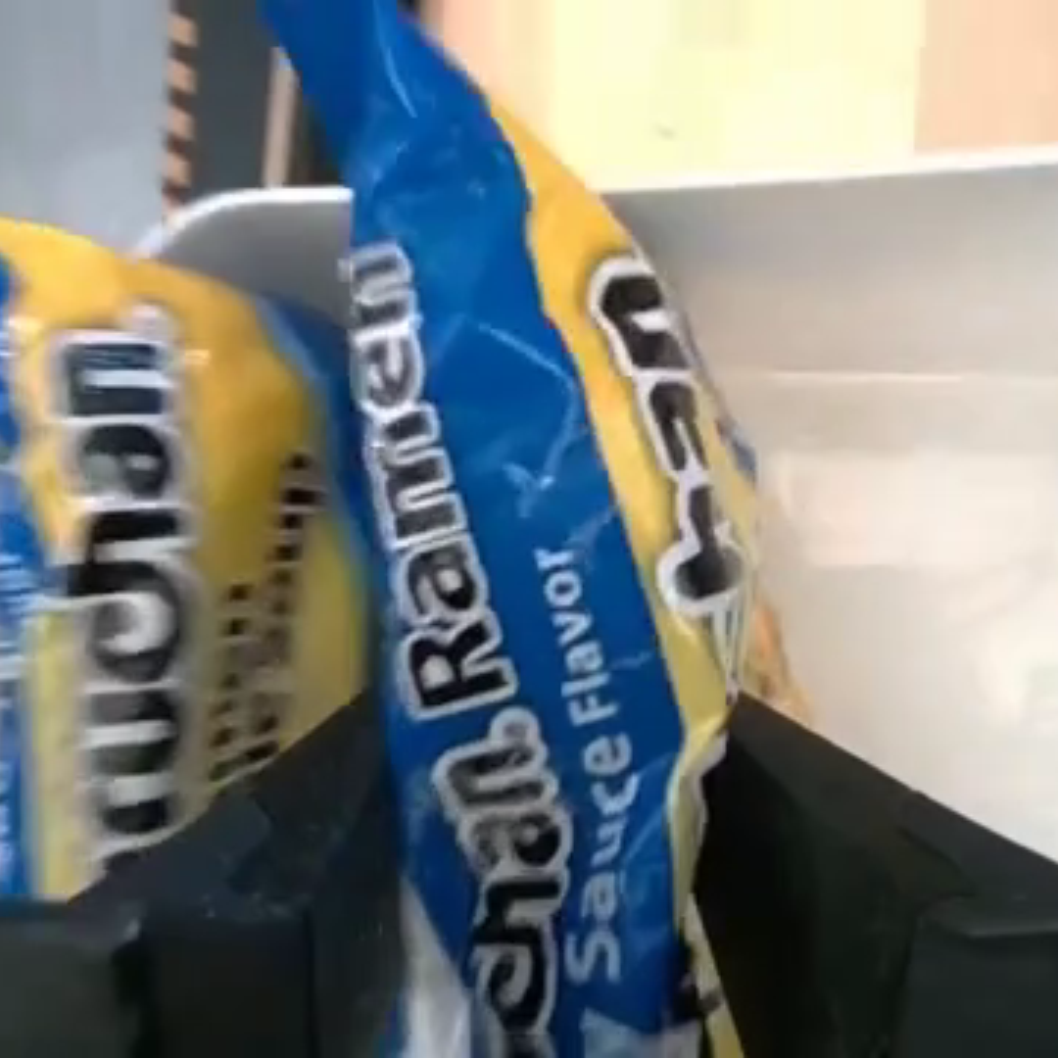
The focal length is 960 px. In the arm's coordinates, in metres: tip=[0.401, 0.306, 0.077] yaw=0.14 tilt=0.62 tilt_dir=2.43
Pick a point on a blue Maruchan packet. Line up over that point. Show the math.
Blue Maruchan packet: at (556, 456)
Where the gripper would land: (540, 704)
Offset right in the picture ≈ 0.012 m
Offset up in the picture ≈ 0.023 m
Picture right, in the arm's axes = (cos(yaw), sin(yaw)) = (cos(0.14), sin(0.14)) = (0.990, 0.140)
Picture up, in the arm's axes = (-sin(yaw), cos(yaw)) = (-0.140, 0.990)
Move = offset right × picture right + offset up × picture up = 0.012 × (0.990, 0.140) + 0.023 × (-0.140, 0.990) = (0.009, 0.024) m
New position = tip + move = (0.401, 0.306) + (0.009, 0.024) = (0.410, 0.330) m
Length of the move = √(0.009² + 0.024²) = 0.026 m
Lined up before the move (within 0.02 m)? 0.026 ≥ 0.02, so no
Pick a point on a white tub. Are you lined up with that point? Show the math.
White tub: at (1041, 348)
Where the gripper would land: (540, 704)
Offset right in the picture ≈ 0.060 m
Offset up in the picture ≈ 0.052 m
Picture right, in the arm's axes = (cos(yaw), sin(yaw)) = (cos(0.14), sin(0.14)) = (0.990, 0.140)
Picture up, in the arm's axes = (-sin(yaw), cos(yaw)) = (-0.140, 0.990)
Move = offset right × picture right + offset up × picture up = 0.060 × (0.990, 0.140) + 0.052 × (-0.140, 0.990) = (0.052, 0.060) m
New position = tip + move = (0.401, 0.306) + (0.052, 0.060) = (0.453, 0.366) m
Length of the move = √(0.052² + 0.060²) = 0.079 m
Lined up (within 0.02 m)? 0.079 ≥ 0.02, so no
